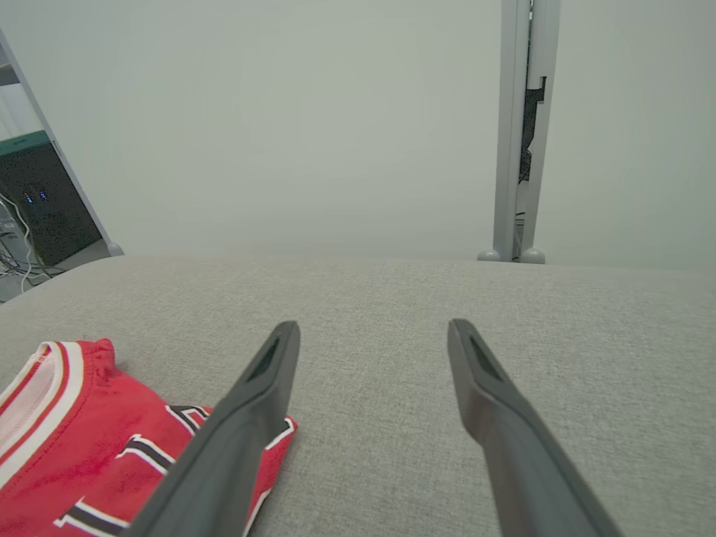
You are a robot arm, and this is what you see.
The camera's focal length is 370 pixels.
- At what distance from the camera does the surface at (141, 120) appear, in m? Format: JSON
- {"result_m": 0.766}
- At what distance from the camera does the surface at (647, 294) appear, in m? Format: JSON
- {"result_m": 0.281}
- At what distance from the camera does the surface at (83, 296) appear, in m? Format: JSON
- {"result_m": 0.477}
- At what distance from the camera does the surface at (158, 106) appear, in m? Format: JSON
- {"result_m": 0.737}
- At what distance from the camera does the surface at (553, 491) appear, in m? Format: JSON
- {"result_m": 0.057}
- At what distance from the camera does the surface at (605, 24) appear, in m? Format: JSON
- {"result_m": 0.466}
